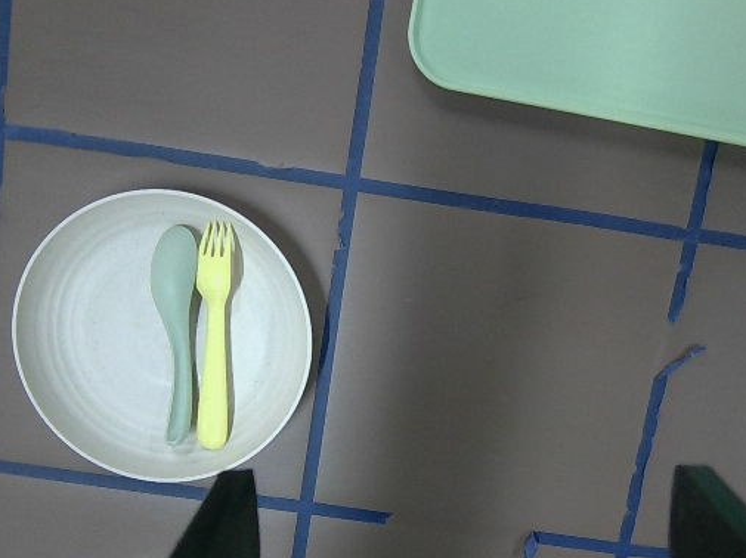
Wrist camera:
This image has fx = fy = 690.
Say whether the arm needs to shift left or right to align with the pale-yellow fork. left
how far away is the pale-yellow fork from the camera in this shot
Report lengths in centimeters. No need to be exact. 47
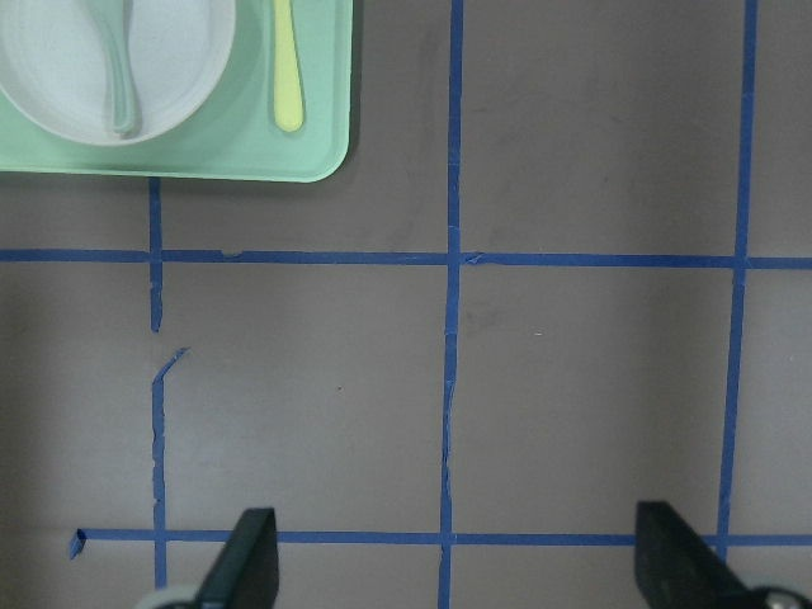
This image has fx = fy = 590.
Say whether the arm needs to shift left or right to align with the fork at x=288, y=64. left
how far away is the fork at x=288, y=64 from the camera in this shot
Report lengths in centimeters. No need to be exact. 47
